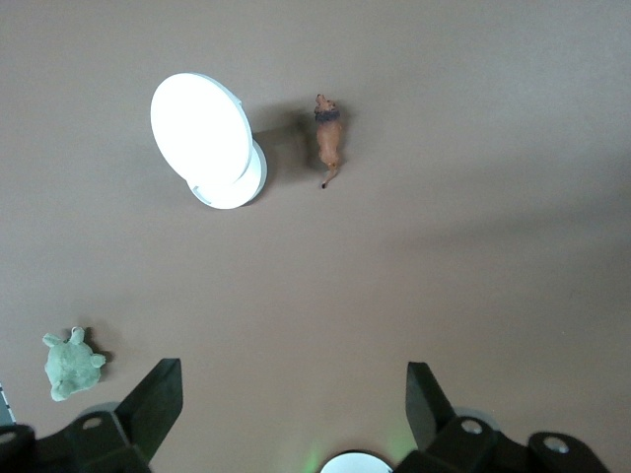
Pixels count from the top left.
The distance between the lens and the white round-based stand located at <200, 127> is 375 mm.
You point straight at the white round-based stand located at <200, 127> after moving 106 mm left and 155 mm up.
